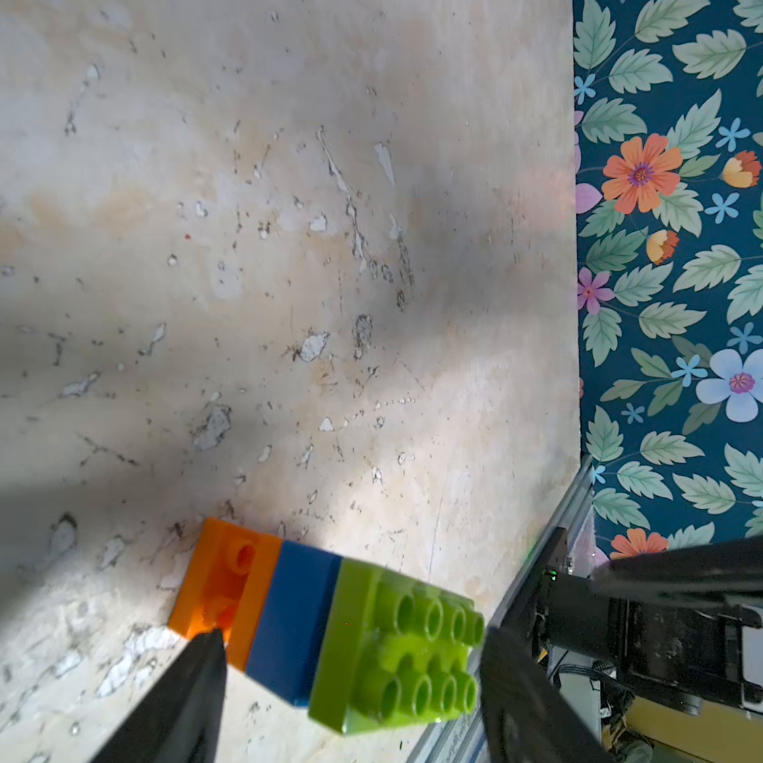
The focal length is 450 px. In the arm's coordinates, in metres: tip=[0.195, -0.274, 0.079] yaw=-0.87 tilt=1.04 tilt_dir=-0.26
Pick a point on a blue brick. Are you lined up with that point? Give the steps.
Blue brick: pixel (281, 662)
Where the gripper would land if lowered straight down: (308, 633)
Error right in the image ~ 0.000 m
Error up in the image ~ -0.008 m
Image right, in the arm's axes = (cos(yaw), sin(yaw)) = (cos(-0.87), sin(-0.87)) = (0.645, -0.764)
Image up, in the arm's axes = (-sin(yaw), cos(yaw)) = (0.764, 0.645)
Move = error right * image right + error up * image up = 0.000 * (0.645, -0.764) + (-0.008) * (0.764, 0.645) = (-0.006, -0.005) m
New position = tip + move = (0.195, -0.274) + (-0.006, -0.005) = (0.189, -0.279) m
Distance to move = sqrt((-0.006)**2 + (-0.005)**2) = 0.008 m
Lined up (within 0.02 m)? 0.008 < 0.02, so yes
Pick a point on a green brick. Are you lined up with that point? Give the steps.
Green brick: pixel (402, 634)
Where the gripper would land if lowered straight down: (308, 633)
Error right in the image ~ 0.016 m
Error up in the image ~ -0.002 m
Image right, in the arm's axes = (cos(yaw), sin(yaw)) = (cos(-0.87), sin(-0.87)) = (0.645, -0.764)
Image up, in the arm's axes = (-sin(yaw), cos(yaw)) = (0.764, 0.645)
Move = error right * image right + error up * image up = 0.016 * (0.645, -0.764) + (-0.002) * (0.764, 0.645) = (0.009, -0.014) m
New position = tip + move = (0.195, -0.274) + (0.009, -0.014) = (0.204, -0.288) m
Distance to move = sqrt(0.009**2 + (-0.014)**2) = 0.017 m
Lined up (within 0.02 m)? 0.017 < 0.02, so yes
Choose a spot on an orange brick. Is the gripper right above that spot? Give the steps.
Orange brick: pixel (236, 555)
Where the gripper would land if lowered straight down: (308, 633)
Error right in the image ~ 0.008 m, ignoring height (the point only appears left of the landing spot because of the viewpoint)
Error up in the image ~ 0.009 m
Image right, in the arm's axes = (cos(yaw), sin(yaw)) = (cos(-0.87), sin(-0.87)) = (0.645, -0.764)
Image up, in the arm's axes = (-sin(yaw), cos(yaw)) = (0.764, 0.645)
Move = error right * image right + error up * image up = 0.008 * (0.645, -0.764) + 0.009 * (0.764, 0.645) = (0.012, 0.000) m
New position = tip + move = (0.195, -0.274) + (0.012, 0.000) = (0.207, -0.274) m
Distance to move = sqrt(0.012**2 + 0.000**2) = 0.012 m
Lined up (within 0.02 m)? 0.012 < 0.02, so yes
